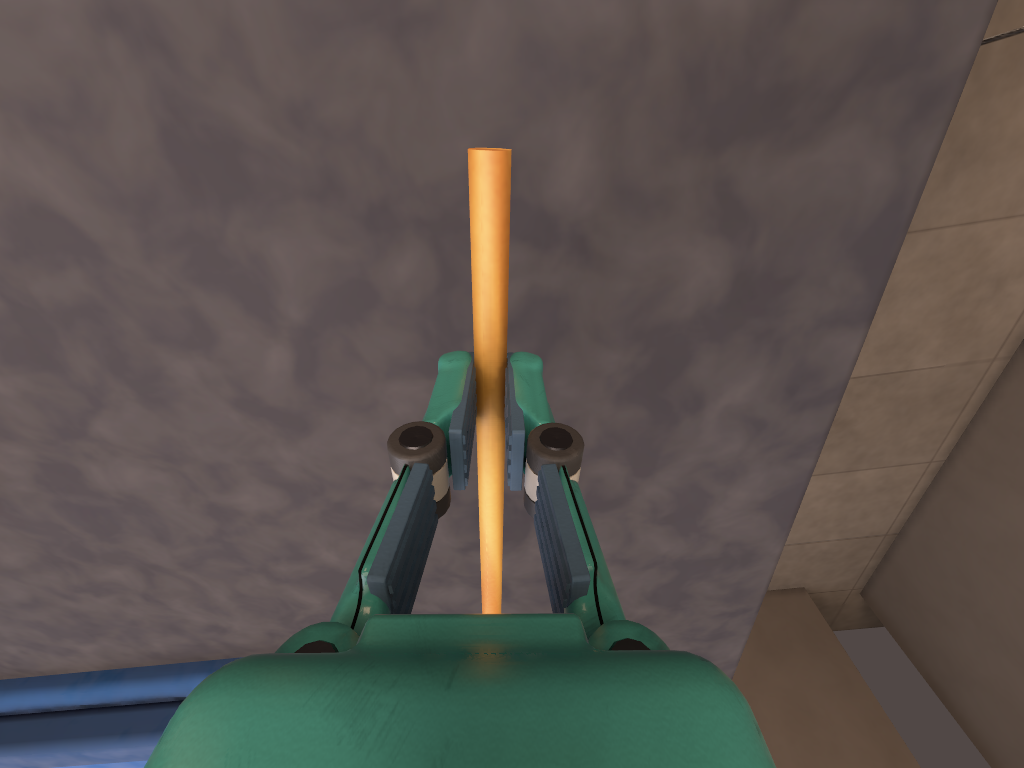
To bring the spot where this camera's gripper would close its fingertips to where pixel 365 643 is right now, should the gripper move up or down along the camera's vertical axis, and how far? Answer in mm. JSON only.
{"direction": "down", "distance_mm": 29}

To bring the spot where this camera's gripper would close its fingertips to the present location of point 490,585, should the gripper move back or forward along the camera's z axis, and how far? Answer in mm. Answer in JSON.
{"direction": "forward", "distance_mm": 72}

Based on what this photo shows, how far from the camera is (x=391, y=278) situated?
0.727 ft

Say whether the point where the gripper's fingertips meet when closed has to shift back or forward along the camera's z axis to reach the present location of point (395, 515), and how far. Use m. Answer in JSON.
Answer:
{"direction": "back", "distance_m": 0.054}

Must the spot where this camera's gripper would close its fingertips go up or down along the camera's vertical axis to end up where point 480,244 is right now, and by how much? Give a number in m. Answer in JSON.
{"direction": "up", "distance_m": 0.046}

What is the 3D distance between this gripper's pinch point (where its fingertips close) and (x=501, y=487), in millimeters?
51

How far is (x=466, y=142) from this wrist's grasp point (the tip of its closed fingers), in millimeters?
132

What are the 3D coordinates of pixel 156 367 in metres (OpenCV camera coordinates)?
(-0.228, -0.011, 0.251)

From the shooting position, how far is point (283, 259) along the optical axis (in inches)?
8.45

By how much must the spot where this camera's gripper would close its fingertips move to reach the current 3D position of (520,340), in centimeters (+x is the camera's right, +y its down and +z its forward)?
(1.3, -3.4, 10.9)

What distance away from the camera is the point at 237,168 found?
0.190 meters

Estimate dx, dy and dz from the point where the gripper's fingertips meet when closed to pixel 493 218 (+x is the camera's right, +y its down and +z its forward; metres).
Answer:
(0.003, -0.051, -0.030)

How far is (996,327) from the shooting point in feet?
3.813

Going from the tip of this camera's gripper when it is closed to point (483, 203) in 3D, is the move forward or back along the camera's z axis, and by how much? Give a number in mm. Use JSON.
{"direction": "back", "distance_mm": 32}

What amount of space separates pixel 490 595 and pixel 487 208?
19.5 centimetres

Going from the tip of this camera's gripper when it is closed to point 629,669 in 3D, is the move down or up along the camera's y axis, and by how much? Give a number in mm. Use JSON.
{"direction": "down", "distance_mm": 29}

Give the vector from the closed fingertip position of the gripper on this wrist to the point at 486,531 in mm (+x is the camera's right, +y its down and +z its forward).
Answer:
(-4, 62, 46)

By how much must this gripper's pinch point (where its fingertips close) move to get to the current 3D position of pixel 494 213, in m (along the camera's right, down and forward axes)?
(0.003, -0.052, -0.031)
